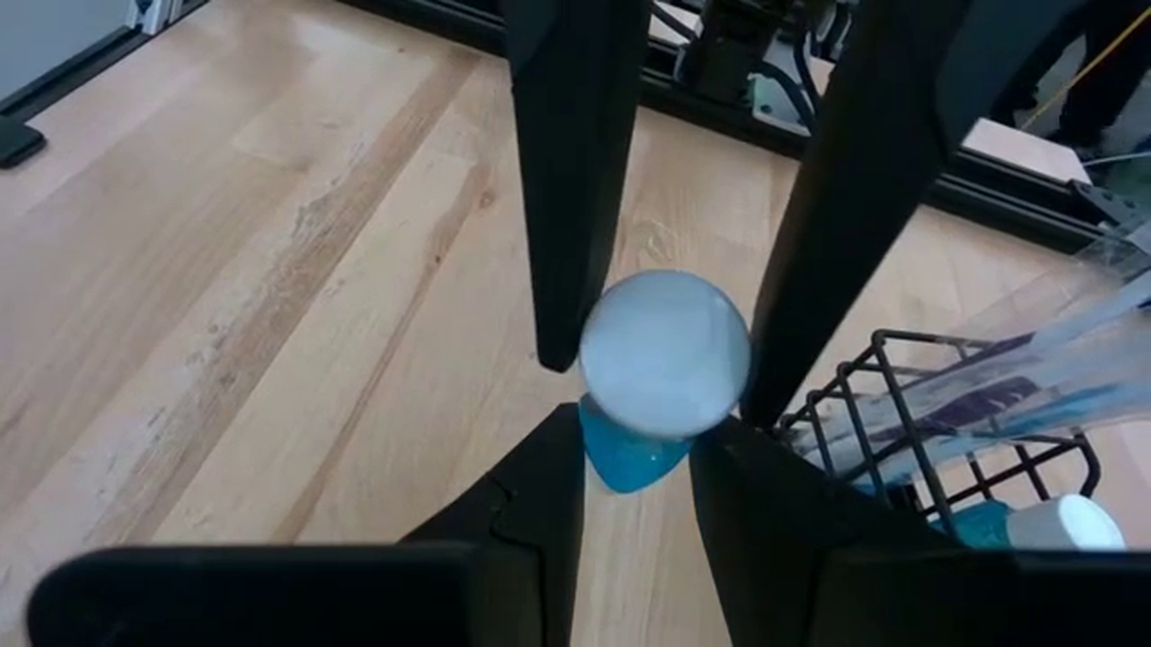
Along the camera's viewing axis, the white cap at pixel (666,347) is 2.8 inches out.
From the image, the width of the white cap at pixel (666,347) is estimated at 0.8 inches.
